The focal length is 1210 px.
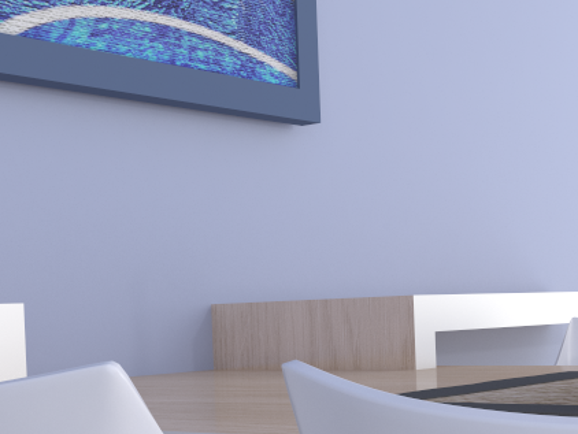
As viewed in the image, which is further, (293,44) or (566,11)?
(566,11)

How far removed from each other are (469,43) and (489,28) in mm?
112

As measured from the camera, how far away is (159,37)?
213 centimetres

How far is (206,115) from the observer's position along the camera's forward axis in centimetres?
230

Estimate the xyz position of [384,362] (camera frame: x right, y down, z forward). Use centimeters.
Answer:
(16, 24, 200)

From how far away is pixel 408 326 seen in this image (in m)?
1.97

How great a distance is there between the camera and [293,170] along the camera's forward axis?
2.48m

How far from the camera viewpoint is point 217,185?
90.8 inches

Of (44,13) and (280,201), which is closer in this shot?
(44,13)

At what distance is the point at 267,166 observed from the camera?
95.3 inches

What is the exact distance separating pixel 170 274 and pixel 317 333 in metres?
0.30

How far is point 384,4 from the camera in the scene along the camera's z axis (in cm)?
276

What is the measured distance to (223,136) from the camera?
2.33 meters

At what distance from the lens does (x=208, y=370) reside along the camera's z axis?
2.24 metres

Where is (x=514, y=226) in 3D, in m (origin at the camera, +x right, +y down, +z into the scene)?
(0.58, 0.02, 3.12)

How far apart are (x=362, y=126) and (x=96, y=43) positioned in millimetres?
797

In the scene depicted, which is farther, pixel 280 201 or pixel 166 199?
pixel 280 201

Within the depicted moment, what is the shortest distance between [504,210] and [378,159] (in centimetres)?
54

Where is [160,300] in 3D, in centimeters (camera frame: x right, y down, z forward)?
(-23, 15, 217)

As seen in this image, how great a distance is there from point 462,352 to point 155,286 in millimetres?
1000

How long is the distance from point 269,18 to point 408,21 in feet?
1.88

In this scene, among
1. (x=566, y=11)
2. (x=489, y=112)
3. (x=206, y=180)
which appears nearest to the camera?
(x=206, y=180)

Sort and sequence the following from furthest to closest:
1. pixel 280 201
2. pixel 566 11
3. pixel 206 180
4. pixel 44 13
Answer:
pixel 566 11 → pixel 280 201 → pixel 206 180 → pixel 44 13
